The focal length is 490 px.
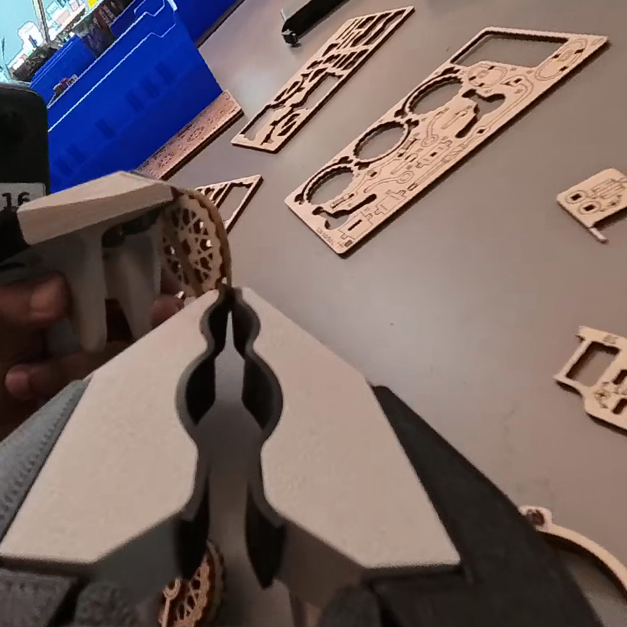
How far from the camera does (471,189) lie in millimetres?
261

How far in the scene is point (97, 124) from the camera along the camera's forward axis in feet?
1.762

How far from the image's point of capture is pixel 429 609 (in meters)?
0.061

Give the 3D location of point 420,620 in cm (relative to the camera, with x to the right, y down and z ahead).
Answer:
(1.2, 3.7, 6.0)

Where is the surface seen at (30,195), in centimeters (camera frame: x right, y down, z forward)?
(-15.7, -6.6, 25.0)

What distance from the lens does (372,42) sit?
43.6cm

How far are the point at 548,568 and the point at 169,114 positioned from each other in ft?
1.962

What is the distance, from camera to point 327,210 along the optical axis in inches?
12.23

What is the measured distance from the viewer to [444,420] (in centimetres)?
19.0

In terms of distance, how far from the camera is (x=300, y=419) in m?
0.087

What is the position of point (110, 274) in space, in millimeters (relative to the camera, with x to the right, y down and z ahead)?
(-88, -17, 197)

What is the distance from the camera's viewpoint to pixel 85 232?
16.0 centimetres

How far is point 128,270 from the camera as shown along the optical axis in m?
0.192
